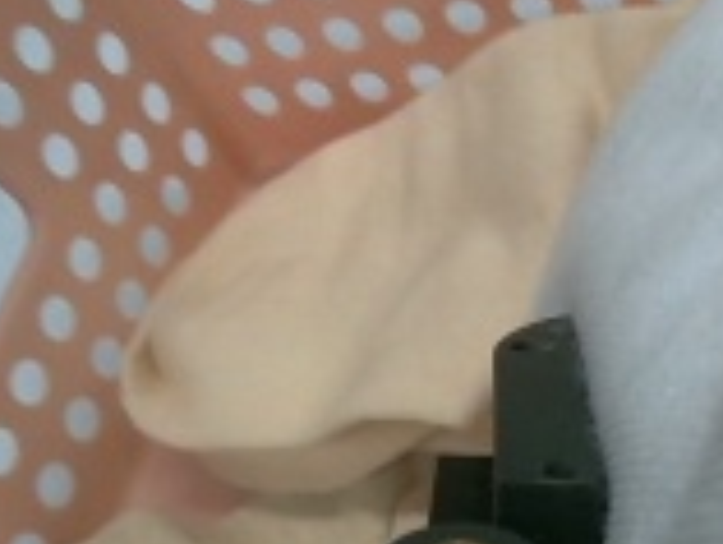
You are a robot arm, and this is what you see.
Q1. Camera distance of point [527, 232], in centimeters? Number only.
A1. 17.2

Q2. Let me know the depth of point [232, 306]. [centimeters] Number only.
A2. 21.6

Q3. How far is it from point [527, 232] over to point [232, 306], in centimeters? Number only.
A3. 7.2

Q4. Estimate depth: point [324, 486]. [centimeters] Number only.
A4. 19.4

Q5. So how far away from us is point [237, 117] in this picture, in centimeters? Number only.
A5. 26.2

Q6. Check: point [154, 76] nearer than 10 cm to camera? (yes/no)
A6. no

